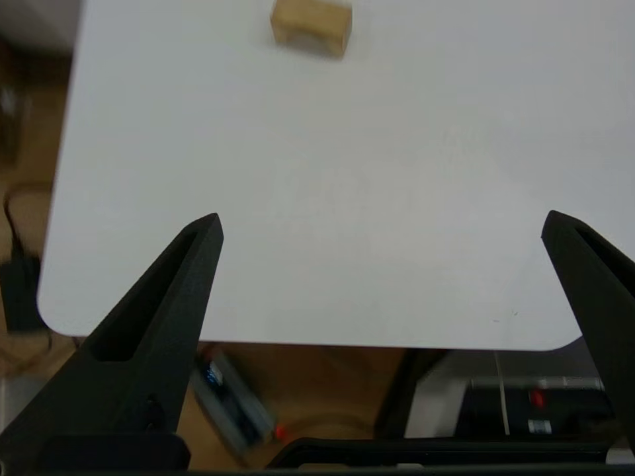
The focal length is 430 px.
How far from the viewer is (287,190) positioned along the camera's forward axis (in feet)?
1.127

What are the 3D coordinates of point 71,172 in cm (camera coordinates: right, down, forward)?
(-19.5, -5.2, 35.8)

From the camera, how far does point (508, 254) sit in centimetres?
32.2

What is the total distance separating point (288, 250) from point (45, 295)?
0.612ft

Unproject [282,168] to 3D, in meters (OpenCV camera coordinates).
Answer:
(-0.027, -0.056, 0.347)

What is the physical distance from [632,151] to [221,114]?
0.341 metres

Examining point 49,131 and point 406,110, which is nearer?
point 406,110

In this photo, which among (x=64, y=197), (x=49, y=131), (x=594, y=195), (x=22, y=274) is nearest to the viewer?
(x=594, y=195)

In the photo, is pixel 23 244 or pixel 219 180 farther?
pixel 23 244

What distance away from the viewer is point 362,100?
1.157 feet

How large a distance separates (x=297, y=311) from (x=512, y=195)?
19.4 cm

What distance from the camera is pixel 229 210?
1.129ft

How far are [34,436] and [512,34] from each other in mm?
412

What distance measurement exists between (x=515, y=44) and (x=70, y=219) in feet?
1.289

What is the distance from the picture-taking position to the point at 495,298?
1.039 ft

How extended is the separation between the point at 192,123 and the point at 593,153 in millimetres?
330

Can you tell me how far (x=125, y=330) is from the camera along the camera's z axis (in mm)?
88

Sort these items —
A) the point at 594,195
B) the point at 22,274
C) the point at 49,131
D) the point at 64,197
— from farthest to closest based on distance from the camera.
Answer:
the point at 49,131
the point at 22,274
the point at 64,197
the point at 594,195

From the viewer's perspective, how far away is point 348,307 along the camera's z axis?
0.324 metres

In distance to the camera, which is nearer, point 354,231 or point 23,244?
point 354,231

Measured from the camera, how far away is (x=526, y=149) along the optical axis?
0.335 metres

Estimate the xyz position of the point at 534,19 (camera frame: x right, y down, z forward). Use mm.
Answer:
(189, -191, 355)

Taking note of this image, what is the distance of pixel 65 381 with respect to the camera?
0.073 m
